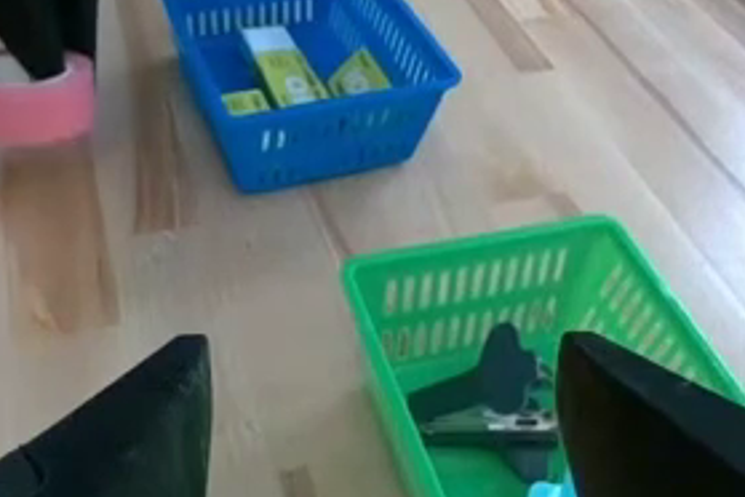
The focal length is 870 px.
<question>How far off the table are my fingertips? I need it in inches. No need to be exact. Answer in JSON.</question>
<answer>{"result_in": 8}</answer>
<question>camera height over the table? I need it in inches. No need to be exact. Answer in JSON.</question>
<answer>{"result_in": 11}</answer>
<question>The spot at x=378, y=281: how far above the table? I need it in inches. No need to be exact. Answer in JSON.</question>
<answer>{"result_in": 2}</answer>
